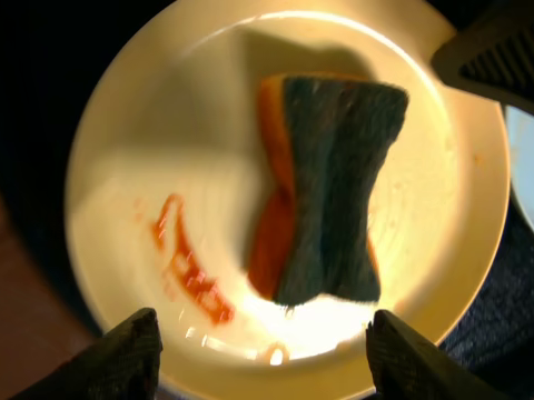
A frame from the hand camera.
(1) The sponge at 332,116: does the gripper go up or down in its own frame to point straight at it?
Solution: up
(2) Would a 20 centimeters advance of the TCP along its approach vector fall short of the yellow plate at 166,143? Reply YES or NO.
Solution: NO
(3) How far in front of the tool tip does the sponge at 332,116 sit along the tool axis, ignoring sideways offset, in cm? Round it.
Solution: 6 centimeters
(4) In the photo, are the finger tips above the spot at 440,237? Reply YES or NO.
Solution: NO
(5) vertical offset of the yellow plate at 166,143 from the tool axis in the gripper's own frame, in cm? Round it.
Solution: 3 centimeters up
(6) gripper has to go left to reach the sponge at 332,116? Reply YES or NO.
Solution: NO
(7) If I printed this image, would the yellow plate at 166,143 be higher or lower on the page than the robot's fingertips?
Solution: higher
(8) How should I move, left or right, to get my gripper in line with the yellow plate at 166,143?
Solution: left
